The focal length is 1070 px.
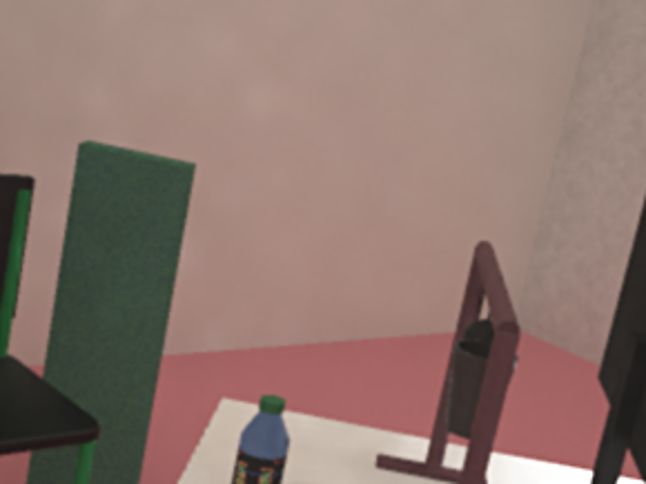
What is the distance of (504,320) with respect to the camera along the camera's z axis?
3.395 ft

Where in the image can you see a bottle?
(259, 467)

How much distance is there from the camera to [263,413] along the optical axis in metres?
1.249

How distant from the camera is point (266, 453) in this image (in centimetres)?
124.0

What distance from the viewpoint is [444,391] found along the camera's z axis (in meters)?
1.470

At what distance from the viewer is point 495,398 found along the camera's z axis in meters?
1.033

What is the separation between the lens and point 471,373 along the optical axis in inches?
44.15
